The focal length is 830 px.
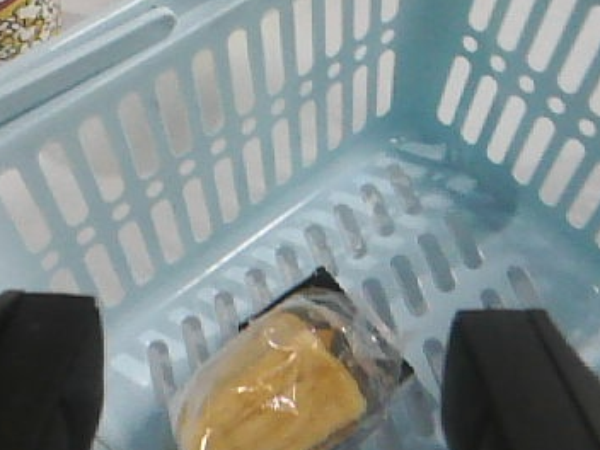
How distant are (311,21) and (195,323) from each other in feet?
0.56

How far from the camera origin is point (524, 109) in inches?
17.61

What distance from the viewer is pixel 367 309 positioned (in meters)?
0.45

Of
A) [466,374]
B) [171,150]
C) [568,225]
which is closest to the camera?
[466,374]

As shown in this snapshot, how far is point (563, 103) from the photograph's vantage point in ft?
1.38

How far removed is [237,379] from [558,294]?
192mm

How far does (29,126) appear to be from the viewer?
0.31 m

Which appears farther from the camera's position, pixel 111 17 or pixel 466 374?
pixel 111 17

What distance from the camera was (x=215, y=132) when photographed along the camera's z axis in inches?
15.49

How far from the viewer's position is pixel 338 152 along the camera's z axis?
48.7 cm

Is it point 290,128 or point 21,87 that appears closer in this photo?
point 21,87

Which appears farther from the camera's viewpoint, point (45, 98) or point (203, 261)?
point (203, 261)

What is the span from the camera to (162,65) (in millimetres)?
339

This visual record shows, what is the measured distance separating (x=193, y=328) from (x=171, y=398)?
3.9 centimetres

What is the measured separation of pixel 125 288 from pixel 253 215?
0.08 m

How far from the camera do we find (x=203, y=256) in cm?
45.8

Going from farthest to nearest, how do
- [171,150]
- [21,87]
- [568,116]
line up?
1. [568,116]
2. [171,150]
3. [21,87]

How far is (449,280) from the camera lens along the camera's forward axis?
1.511 feet

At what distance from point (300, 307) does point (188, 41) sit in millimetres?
142

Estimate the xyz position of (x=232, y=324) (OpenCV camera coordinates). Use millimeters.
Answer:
(-36, 53, 448)

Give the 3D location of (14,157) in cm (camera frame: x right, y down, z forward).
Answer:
(-10.8, -2.6, 31.5)

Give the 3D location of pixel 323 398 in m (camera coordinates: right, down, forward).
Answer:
(0.010, 0.074, 0.366)

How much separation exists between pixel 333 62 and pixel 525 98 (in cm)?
10.0
